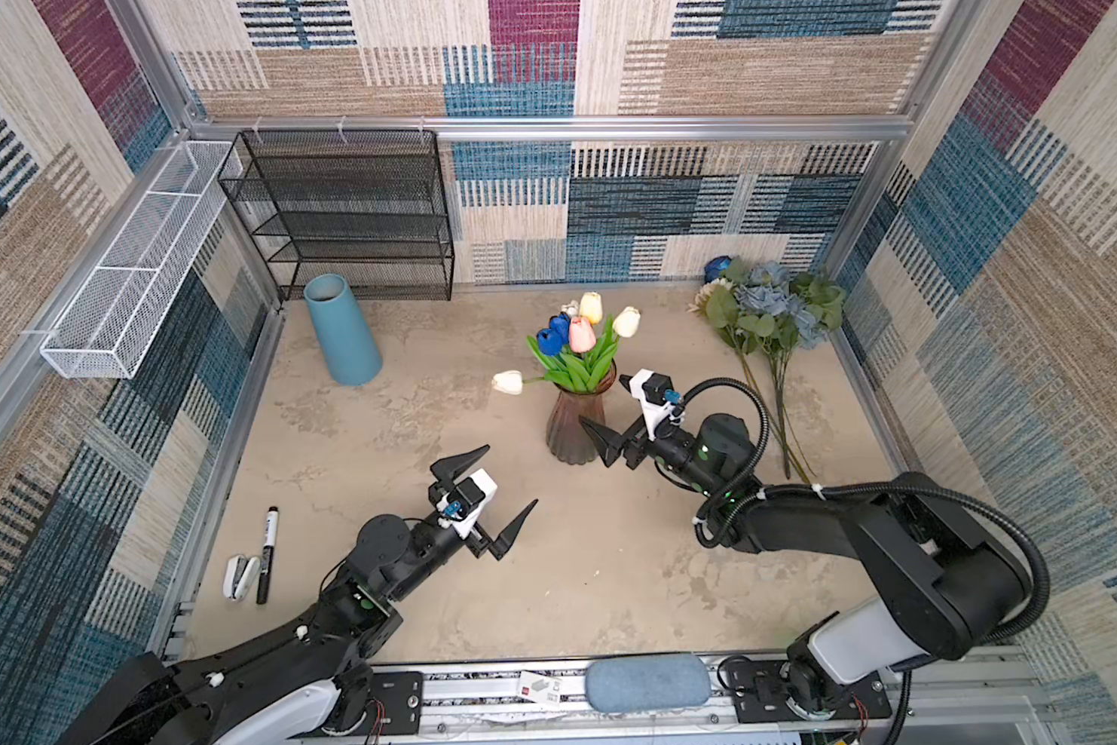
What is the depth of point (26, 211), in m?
0.654
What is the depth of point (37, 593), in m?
0.656
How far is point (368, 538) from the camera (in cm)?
61.3
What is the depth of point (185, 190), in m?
0.915
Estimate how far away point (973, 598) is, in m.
0.454
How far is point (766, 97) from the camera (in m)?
0.968
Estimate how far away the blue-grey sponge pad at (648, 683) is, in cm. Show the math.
True size ≈ 16.1 cm
Opposite edges: (585, 683), (710, 683)
Size in pixels = 710 - 585 = 125 px
Focal length ≈ 570 px
Depth = focal length · true size / size in pixels = 570 · 16.1 / 125 = 73.4 cm
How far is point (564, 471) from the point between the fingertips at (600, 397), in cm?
18.1
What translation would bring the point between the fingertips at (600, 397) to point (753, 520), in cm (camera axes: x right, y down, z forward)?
15.2, 12.4, -18.9
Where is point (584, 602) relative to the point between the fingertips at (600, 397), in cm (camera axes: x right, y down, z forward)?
-2.4, 30.1, -0.7
